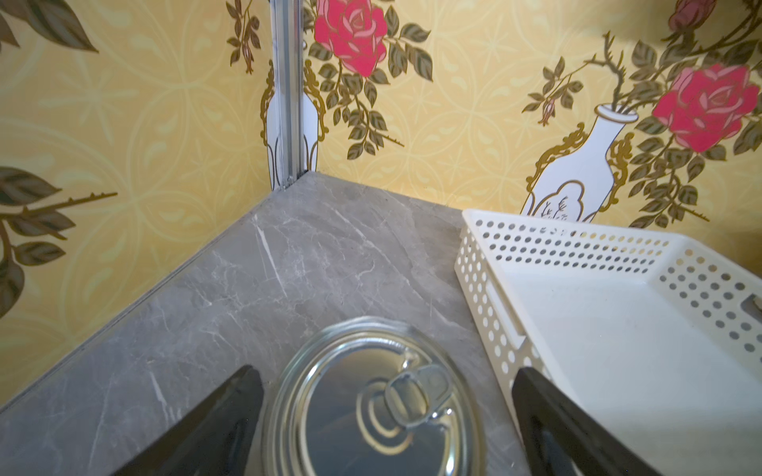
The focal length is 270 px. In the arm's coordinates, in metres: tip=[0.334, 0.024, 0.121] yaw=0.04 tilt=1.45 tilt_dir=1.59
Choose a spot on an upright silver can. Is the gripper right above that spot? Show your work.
Upright silver can: at (370, 417)
Where the gripper would land: (374, 412)
Gap right in the picture: about -0.001 m
Gap up in the picture: about -0.002 m
Picture right, in the arm's axes = (cos(yaw), sin(yaw)) = (cos(0.04), sin(0.04)) = (0.999, 0.040)
Picture up, in the arm's axes = (-sin(yaw), cos(yaw)) = (-0.040, 0.999)
Move = gap right * picture right + gap up * picture up = -0.001 * (0.999, 0.040) + (-0.002) * (-0.040, 0.999) = (-0.001, -0.002) m
Target = tip + move = (0.334, 0.024) + (-0.001, -0.002) = (0.333, 0.022) m
Length of the move = sqrt((-0.001)^2 + (-0.002)^2) = 0.002 m
Lined up (within 0.02 m)? 0.002 < 0.02, so yes
